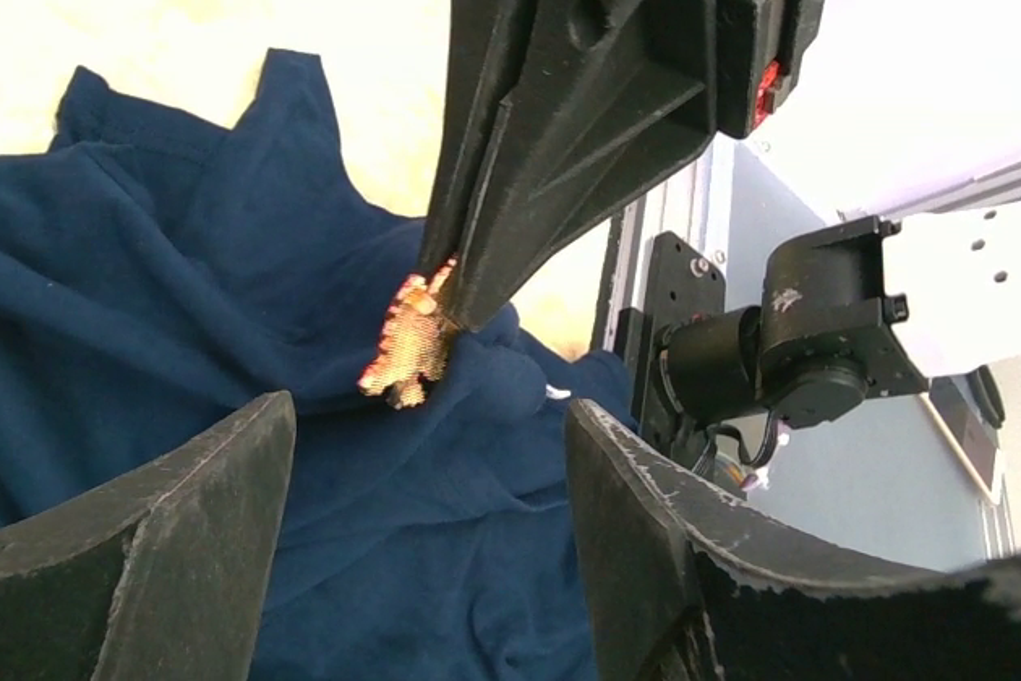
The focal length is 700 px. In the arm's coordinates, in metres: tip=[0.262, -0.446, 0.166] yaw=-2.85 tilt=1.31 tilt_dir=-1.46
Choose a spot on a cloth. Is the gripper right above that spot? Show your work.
Cloth: at (41, 307)
Spot straight below the gripper: (227, 484)
Offset right in the image ≈ -0.070 m
Offset up in the image ≈ 0.043 m
Image right, in the arm's axes = (cos(yaw), sin(yaw)) = (cos(-2.85), sin(-2.85)) = (-0.958, -0.287)
Image up, in the arm's axes = (-sin(yaw), cos(yaw)) = (0.287, -0.958)
Move = offset right × image right + offset up × image up = -0.070 × (-0.958, -0.287) + 0.043 × (0.287, -0.958) = (0.079, -0.021) m
Target = tip + move = (0.262, -0.446) + (0.079, -0.021) = (0.341, -0.467) m
Length of the move = √(0.079² + (-0.021)²) = 0.082 m
Lined up (within 0.02 m)? 0.082 ≥ 0.02, so no
